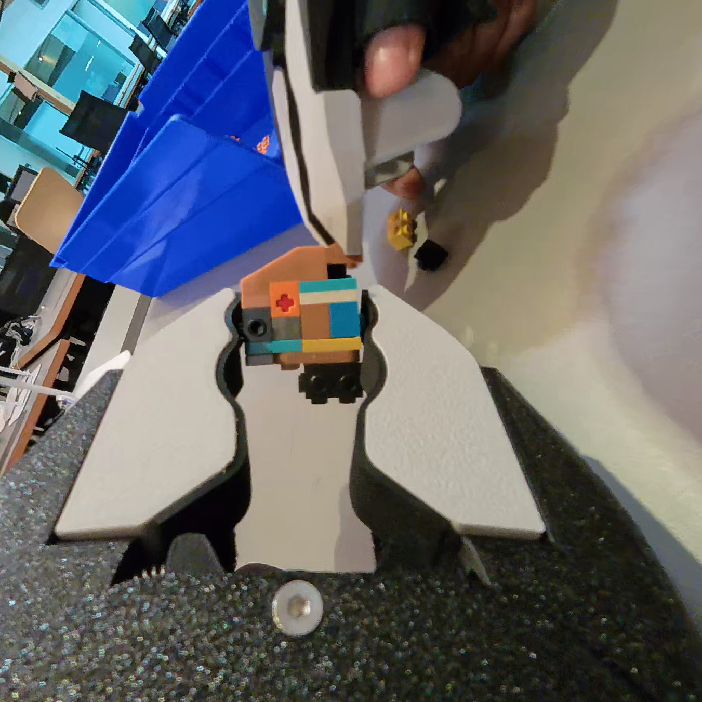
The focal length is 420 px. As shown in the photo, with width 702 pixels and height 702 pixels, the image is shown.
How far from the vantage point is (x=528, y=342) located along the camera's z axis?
14.4 centimetres

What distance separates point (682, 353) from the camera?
0.12 meters

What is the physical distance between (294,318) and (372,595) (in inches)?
2.85

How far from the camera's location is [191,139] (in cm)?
20.1

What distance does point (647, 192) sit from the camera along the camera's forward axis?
0.449ft

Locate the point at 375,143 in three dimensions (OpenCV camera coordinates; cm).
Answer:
(0.7, -7.4, 14.4)

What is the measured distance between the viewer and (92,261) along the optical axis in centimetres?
35.0

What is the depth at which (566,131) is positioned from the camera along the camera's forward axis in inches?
6.45

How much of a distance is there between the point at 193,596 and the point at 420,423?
48 millimetres

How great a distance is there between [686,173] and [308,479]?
0.549 feet

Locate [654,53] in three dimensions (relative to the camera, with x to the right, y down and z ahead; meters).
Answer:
(0.103, -0.104, 0.152)

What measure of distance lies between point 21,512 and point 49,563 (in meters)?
0.01

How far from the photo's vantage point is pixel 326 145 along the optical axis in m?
0.14

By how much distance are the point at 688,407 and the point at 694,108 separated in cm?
9.4

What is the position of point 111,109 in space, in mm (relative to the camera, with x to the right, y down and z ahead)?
(-1695, -1695, 2634)

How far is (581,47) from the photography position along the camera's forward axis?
17.4cm

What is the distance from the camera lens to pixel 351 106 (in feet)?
0.43
